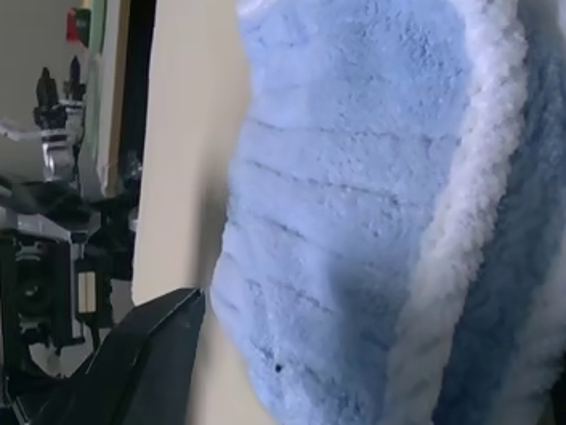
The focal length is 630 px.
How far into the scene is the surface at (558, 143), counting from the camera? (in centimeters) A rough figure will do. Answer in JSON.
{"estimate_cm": 10}
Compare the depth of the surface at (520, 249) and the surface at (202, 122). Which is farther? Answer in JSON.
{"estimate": "surface at (202, 122)"}
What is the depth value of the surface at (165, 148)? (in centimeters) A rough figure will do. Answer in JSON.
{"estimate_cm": 53}
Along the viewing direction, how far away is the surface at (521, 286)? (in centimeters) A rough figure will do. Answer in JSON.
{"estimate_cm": 11}
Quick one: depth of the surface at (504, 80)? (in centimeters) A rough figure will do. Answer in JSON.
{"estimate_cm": 10}
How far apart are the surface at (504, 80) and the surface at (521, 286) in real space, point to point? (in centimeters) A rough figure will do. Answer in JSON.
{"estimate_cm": 4}
